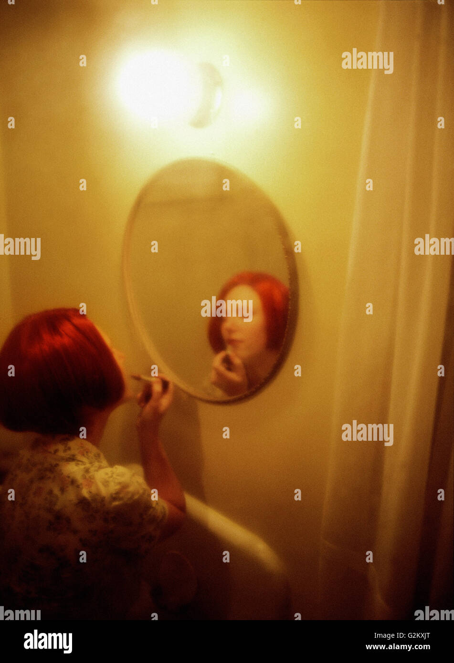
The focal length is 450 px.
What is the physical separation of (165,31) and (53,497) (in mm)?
996

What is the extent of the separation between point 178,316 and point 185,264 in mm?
123

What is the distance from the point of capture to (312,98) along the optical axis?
92 cm

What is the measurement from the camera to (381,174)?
82cm

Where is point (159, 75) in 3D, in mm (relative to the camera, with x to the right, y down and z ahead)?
(-151, -573, 998)

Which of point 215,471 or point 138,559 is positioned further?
point 215,471

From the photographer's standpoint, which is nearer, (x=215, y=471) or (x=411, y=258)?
(x=411, y=258)

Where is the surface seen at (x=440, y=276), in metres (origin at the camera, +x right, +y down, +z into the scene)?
(0.37, -0.10, 0.77)

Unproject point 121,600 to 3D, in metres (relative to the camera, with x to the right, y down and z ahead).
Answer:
(-0.22, 0.56, 0.92)

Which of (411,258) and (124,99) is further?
(124,99)

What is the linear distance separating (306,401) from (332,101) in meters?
0.63

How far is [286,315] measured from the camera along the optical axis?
0.94 metres

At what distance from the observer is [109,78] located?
1.04 meters

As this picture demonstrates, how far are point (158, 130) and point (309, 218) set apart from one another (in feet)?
1.33

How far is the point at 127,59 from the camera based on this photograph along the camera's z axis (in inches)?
40.1

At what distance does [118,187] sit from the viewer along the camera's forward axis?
3.50 feet

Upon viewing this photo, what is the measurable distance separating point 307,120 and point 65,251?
2.11 feet

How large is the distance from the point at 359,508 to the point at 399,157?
67 centimetres

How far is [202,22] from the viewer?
968 millimetres

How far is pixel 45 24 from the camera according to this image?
3.44 ft

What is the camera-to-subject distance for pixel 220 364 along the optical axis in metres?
1.01
